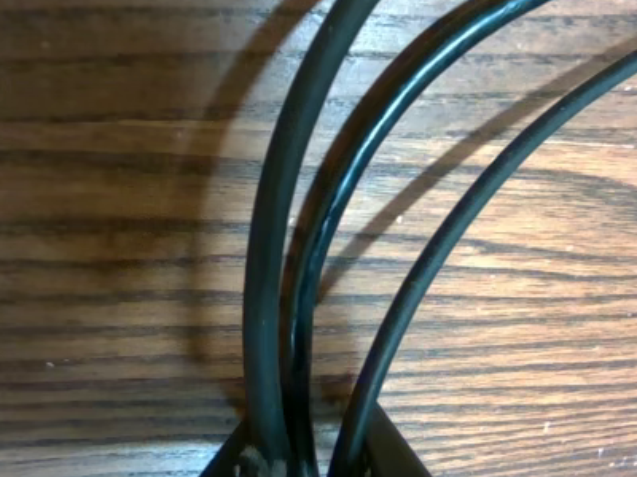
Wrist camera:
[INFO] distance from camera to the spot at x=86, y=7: 2.7 inches
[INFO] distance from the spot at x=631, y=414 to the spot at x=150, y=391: 4.3 inches
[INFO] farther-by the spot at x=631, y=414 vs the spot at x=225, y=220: 1.5 inches
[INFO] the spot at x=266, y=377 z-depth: 3.0 inches
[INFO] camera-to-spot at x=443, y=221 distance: 3.5 inches
